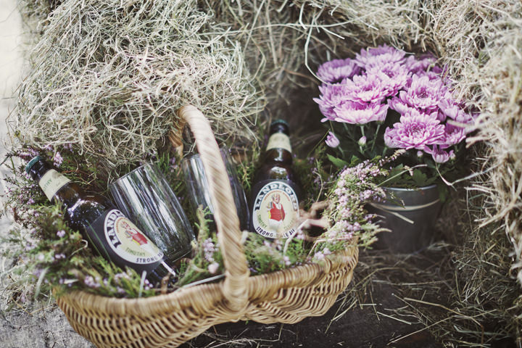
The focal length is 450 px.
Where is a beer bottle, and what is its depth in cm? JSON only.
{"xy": [101, 224], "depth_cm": 60.3}
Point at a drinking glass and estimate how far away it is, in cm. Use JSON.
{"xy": [154, 209], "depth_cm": 66.5}
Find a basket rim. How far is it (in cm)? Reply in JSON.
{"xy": [211, 290], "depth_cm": 52.5}
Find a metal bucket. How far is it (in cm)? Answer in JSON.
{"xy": [407, 218], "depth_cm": 73.1}
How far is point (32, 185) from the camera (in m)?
0.67
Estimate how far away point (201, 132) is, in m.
0.56
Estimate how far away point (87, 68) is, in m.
0.66
